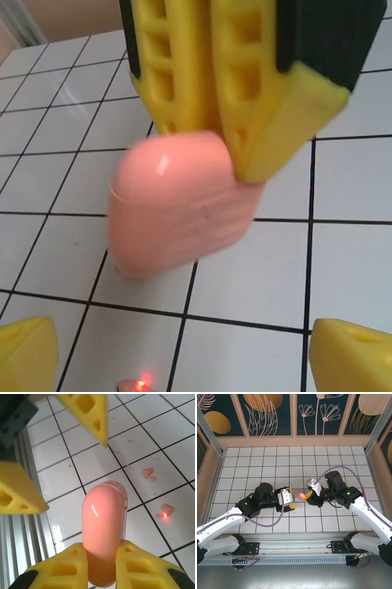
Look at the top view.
In reality, the case at (175, 209) is 39 mm wide.
The lit earbud at (133, 390) and the case at (175, 209) differ in depth, and the closer of them is the case.
